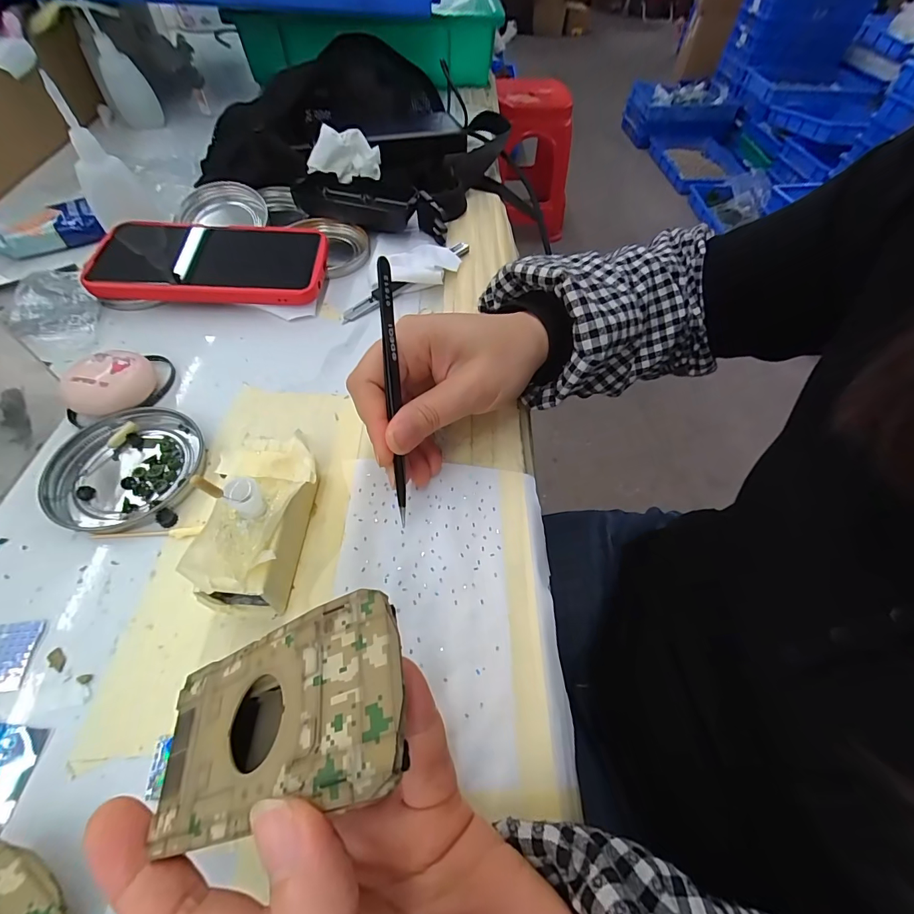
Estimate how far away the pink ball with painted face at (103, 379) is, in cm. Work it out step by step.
Edges: (62, 398), (156, 370)
Real size across the line of sight ~ 6.0 cm
Size in the image = sqrt((156 - 62)**2 + (398 - 370)**2) = 98 px
Focal length ~ 410 px
Distance = focal length * real size / size in the image = 410 * 6.0 / 98 = 25.1 cm
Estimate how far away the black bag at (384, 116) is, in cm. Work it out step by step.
Edges: (201, 160), (550, 250)
Real size across the line of sight ~ 37.1 cm
Size in the image = sqrt((550 - 201)**2 + (250 - 160)**2) = 360 px
Distance = focal length * real size / size in the image = 410 * 37.1 / 360 = 42.3 cm
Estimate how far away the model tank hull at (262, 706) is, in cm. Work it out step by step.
Edges: (148, 831), (409, 757)
Real size across the line of sight ~ 8.2 cm
Size in the image = sqrt((409 - 148)**2 + (831 - 757)**2) = 271 px
Distance = focal length * real size / size in the image = 410 * 8.2 / 271 = 12.4 cm
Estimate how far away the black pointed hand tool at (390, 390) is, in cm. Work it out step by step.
Edges: (382, 255), (403, 524)
Real size across the line of sight ~ 13.8 cm
Size in the image = sqrt((403 - 382)**2 + (524 - 255)**2) = 270 px
Distance = focal length * real size / size in the image = 410 * 13.8 / 270 = 21.0 cm
